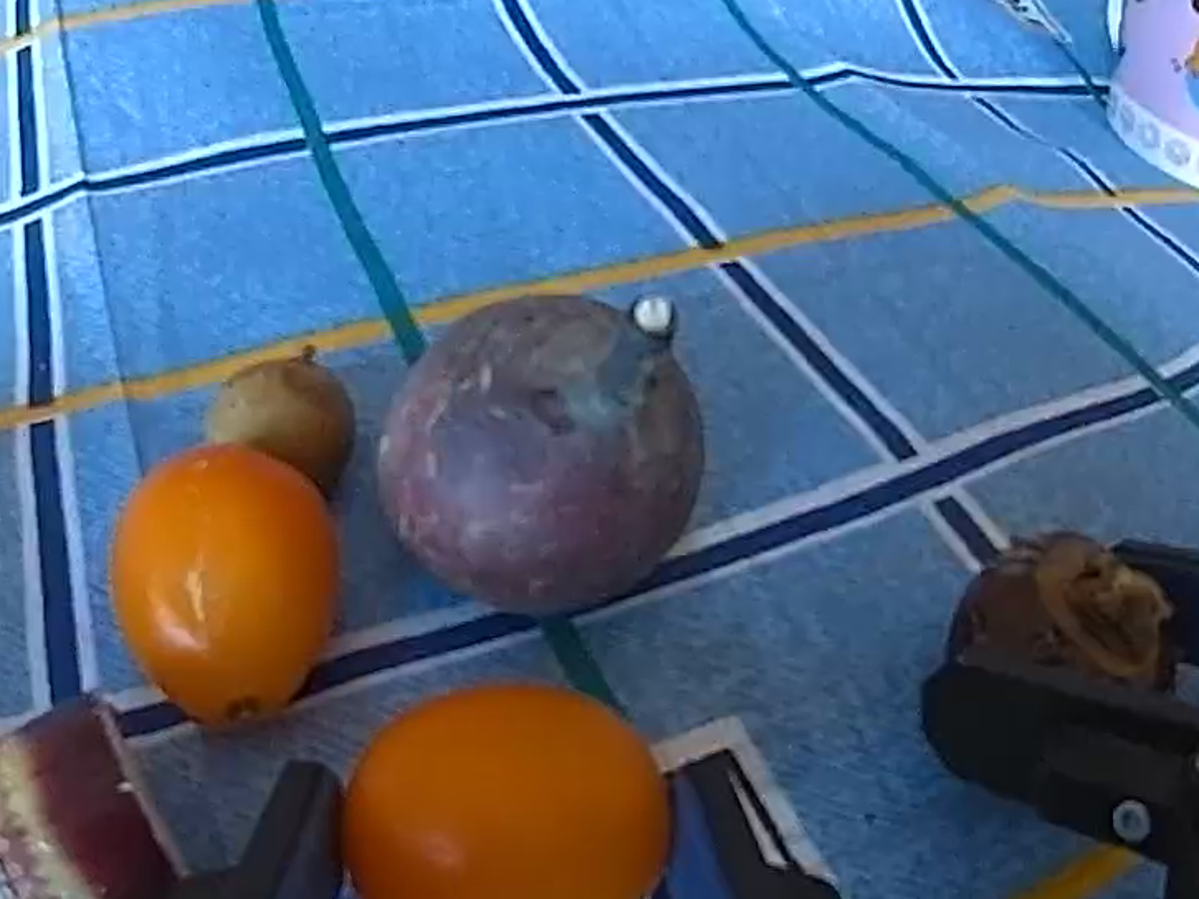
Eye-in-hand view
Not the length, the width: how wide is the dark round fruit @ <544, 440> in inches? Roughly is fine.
About 2 in.
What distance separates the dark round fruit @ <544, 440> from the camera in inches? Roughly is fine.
About 5 in.
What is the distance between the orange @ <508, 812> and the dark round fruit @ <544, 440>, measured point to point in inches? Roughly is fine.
About 2 in.
